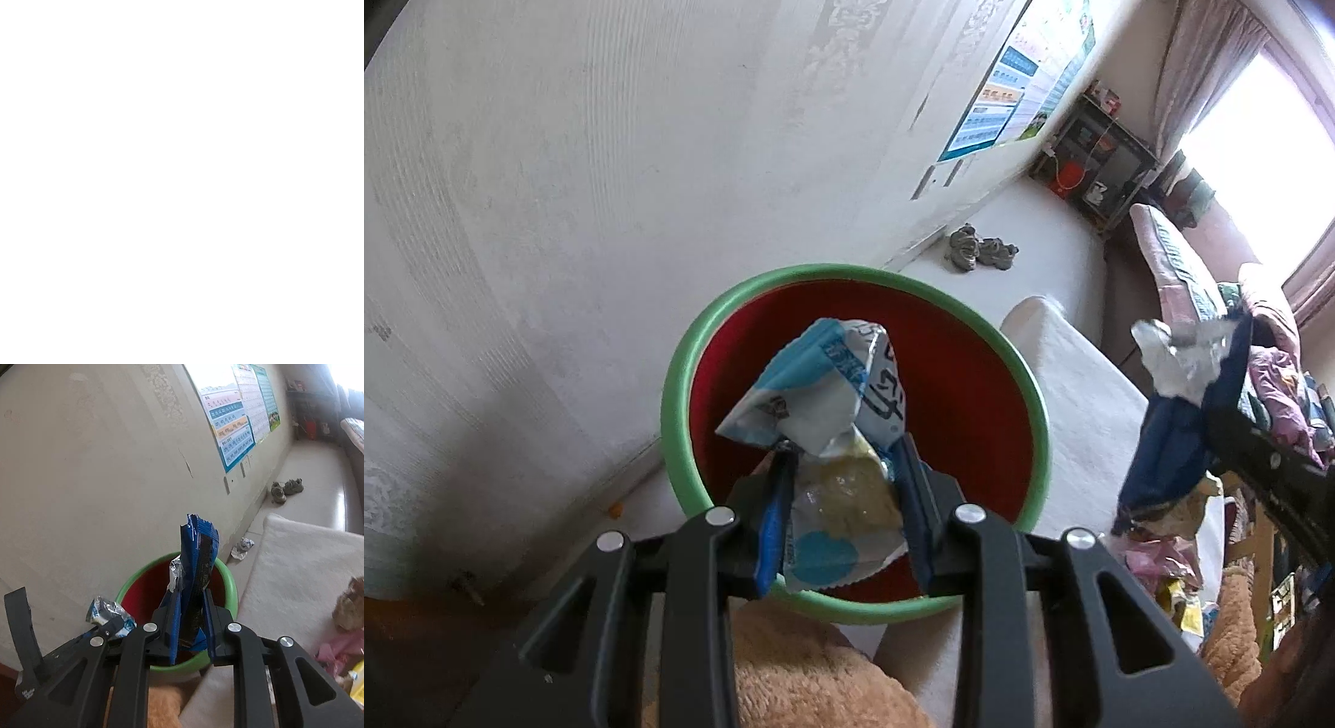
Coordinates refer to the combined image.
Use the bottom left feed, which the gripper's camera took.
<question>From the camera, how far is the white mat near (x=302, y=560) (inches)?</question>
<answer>around 10.0 inches</answer>
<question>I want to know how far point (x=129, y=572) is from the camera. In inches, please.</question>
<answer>around 18.3 inches</answer>
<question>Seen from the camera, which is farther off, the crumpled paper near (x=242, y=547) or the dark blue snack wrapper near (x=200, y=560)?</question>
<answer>the crumpled paper</answer>
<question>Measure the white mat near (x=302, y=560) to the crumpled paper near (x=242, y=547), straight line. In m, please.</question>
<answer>around 0.608 meters</answer>
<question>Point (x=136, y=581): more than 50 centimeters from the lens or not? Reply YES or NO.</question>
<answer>NO</answer>
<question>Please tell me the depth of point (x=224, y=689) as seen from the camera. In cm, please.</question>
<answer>around 17.7 centimeters</answer>
